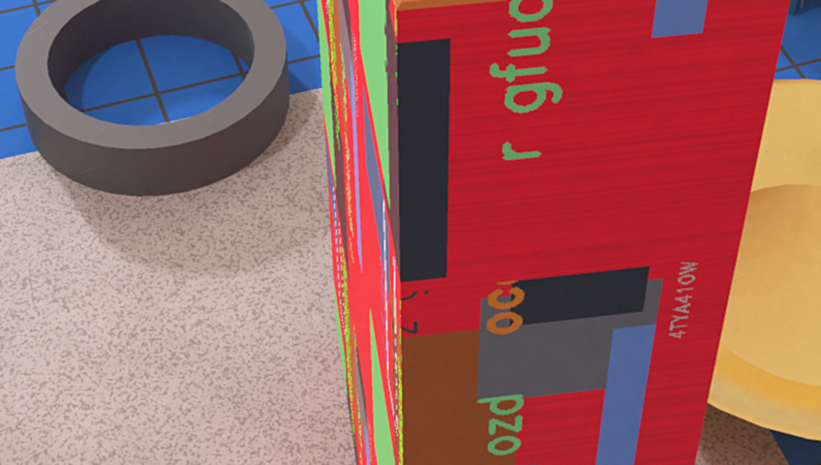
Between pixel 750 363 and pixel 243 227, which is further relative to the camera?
pixel 243 227

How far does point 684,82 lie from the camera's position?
0.26 m

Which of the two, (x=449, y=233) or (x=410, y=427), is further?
(x=410, y=427)

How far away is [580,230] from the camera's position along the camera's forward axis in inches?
11.25

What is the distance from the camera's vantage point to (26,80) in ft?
2.03

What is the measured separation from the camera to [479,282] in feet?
0.96

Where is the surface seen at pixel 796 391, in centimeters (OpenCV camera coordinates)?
(12.3, 5.1, 54.2)

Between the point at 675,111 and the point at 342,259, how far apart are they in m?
0.22

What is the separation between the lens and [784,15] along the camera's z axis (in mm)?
256

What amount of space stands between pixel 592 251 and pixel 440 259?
26 mm

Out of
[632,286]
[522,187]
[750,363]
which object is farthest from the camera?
[750,363]

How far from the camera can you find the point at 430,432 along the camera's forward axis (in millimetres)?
323

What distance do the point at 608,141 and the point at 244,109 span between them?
349 millimetres

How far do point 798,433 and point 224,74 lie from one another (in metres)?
0.27

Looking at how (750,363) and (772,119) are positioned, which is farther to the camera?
(772,119)

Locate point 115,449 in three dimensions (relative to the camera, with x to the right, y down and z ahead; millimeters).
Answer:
(-93, 68, 538)

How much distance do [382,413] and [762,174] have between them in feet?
0.91

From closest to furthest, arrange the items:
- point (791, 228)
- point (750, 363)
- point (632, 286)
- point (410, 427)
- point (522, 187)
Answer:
point (522, 187) < point (632, 286) < point (410, 427) < point (750, 363) < point (791, 228)

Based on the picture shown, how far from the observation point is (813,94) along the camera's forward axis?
2.021ft

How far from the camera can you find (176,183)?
60.9 centimetres

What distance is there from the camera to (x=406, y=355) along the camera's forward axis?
304 mm

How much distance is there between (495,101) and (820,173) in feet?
1.22

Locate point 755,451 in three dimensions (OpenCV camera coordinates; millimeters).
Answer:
(108, 69, 536)
